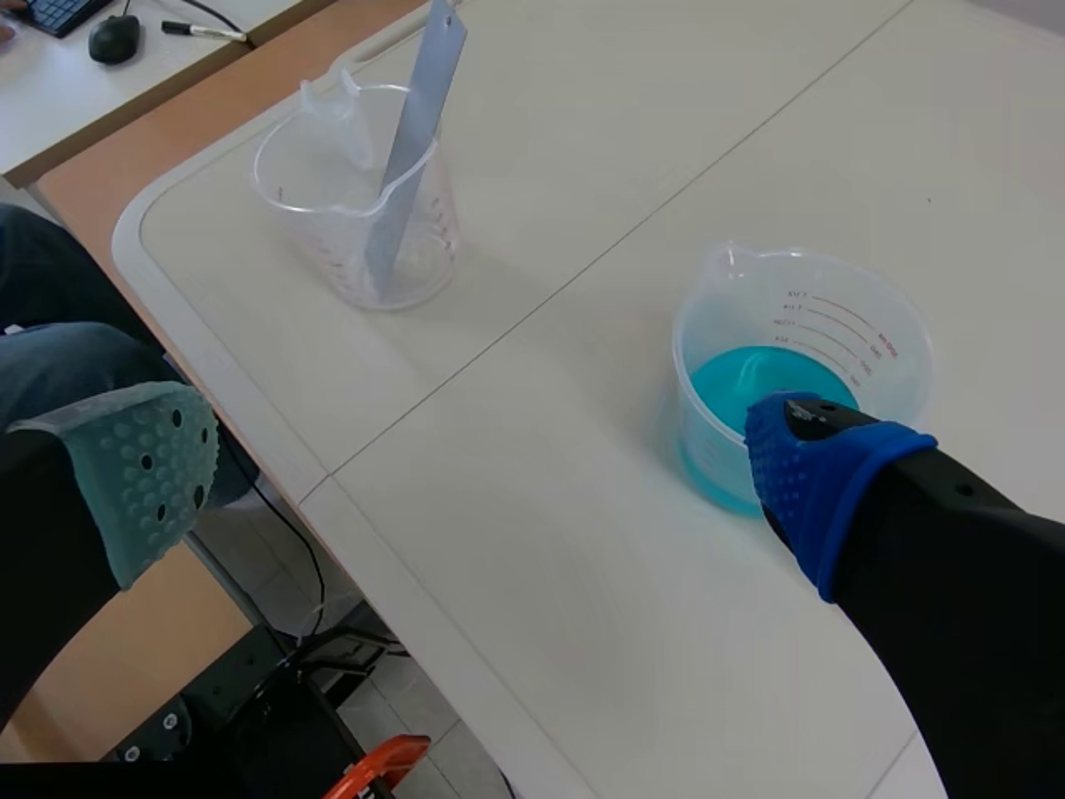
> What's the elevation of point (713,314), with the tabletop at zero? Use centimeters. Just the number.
6.4
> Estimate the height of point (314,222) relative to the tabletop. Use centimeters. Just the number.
8.4
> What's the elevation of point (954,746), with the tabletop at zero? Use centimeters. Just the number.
20.9
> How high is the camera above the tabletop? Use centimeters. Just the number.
29.6
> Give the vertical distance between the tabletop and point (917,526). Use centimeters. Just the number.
21.6
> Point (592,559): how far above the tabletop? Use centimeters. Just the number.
0.0
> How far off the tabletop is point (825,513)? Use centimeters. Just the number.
20.4
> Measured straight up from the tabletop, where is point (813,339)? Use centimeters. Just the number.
4.7
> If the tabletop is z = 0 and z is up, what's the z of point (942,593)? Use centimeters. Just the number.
21.7
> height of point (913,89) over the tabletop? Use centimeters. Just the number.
0.0
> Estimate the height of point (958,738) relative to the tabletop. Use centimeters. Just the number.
21.1
